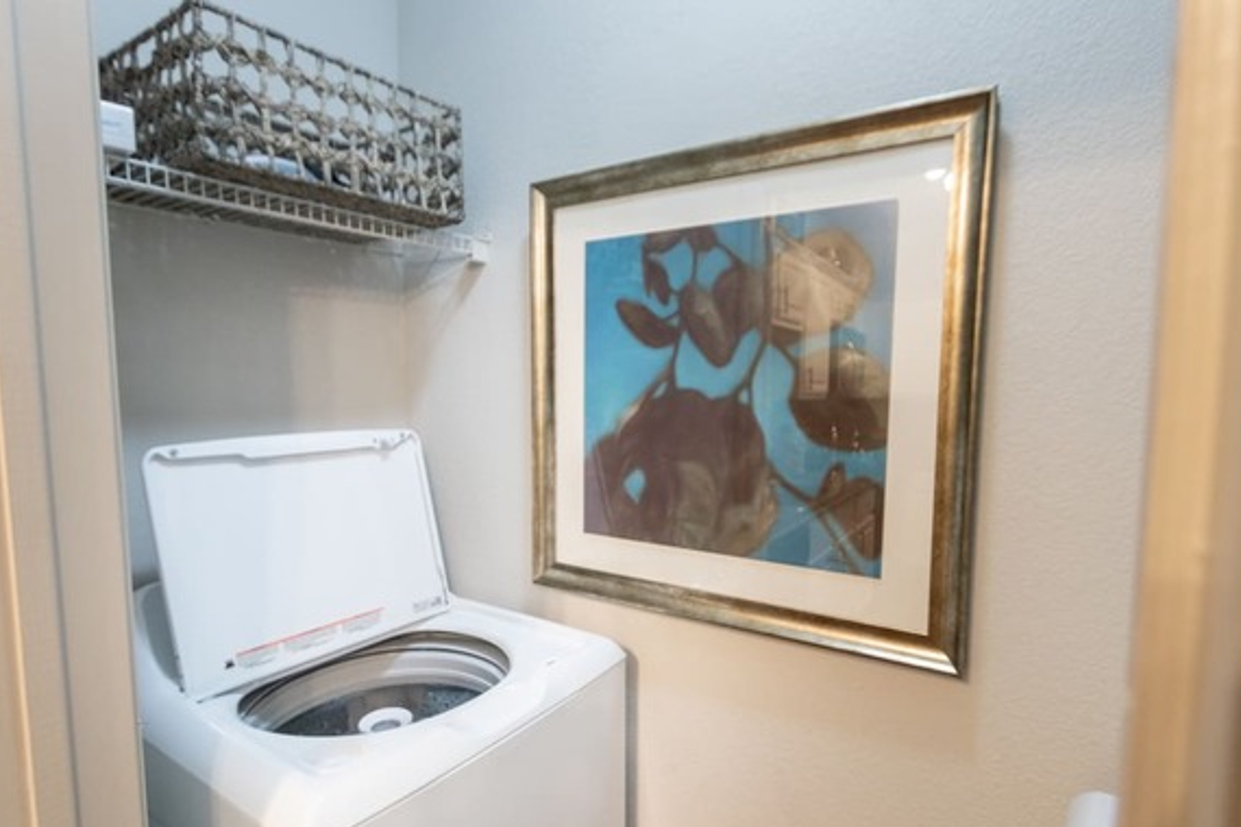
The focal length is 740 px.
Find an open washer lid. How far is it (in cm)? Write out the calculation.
Location: (290, 549)
Edges: (164, 586), (432, 510)
Size in pixels = √((432 - 164)² + (586 - 510)²) = 279 px
Actual size ≈ 48.4 cm
Distance = focal length × actual size / size in pixels = 740 × 48.4 / 279 = 128.4 cm
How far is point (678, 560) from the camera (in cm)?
128.3
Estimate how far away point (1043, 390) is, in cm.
99.3
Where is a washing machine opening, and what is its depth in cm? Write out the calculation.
Location: (379, 686)
Edges: (242, 717), (506, 658)
Size in pixels = √((506 - 242)² + (717 - 658)²) = 271 px
Actual size ≈ 49.9 cm
Distance = focal length × actual size / size in pixels = 740 × 49.9 / 271 = 136.3 cm
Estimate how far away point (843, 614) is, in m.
1.13
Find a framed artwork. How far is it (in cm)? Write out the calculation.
Location: (771, 377)
Edges: (732, 625), (815, 125)
Size in pixels = √((815 - 732)² + (625 - 125)²) = 507 px
Actual size ≈ 79.4 cm
Distance = focal length × actual size / size in pixels = 740 × 79.4 / 507 = 115.9 cm
